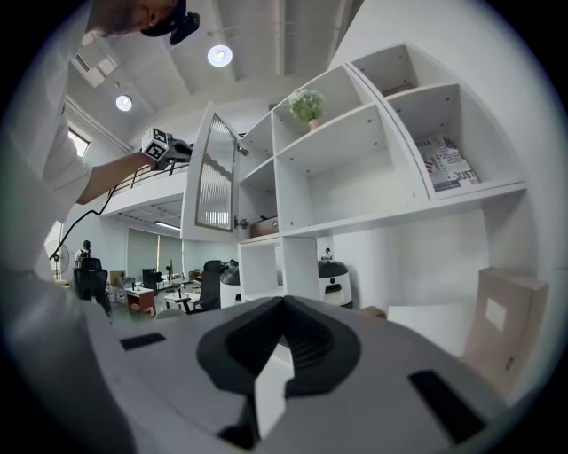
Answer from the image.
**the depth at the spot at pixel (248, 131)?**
I'd estimate 66.8 centimetres.

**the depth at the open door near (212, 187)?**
I'd estimate 51.8 centimetres.

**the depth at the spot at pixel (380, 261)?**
I'd estimate 88.6 centimetres.

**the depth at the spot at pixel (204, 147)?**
I'd estimate 46.0 centimetres.

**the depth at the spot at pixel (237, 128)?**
I'd estimate 257.1 centimetres.

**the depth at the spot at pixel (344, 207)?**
I'd estimate 53.3 centimetres.

